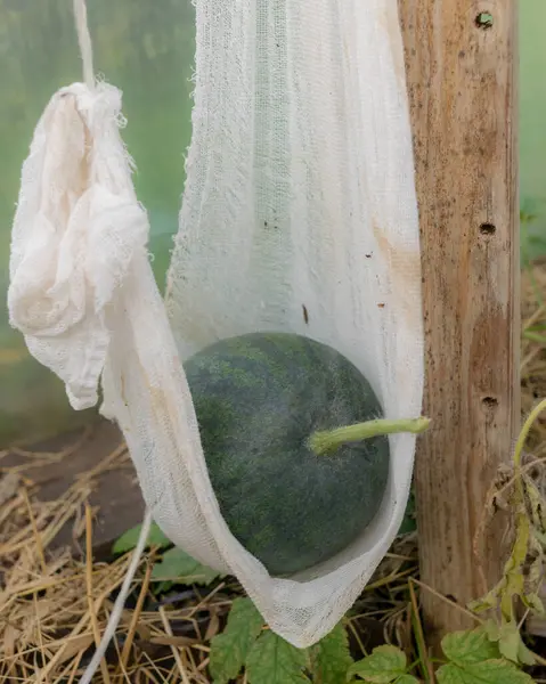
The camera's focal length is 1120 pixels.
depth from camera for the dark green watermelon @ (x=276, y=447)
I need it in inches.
Estimated at 32.5 inches.
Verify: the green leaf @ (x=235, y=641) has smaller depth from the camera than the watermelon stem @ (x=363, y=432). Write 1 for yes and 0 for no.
0
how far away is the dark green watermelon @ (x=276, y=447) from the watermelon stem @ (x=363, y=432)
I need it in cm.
I'd say 7.3 centimetres.
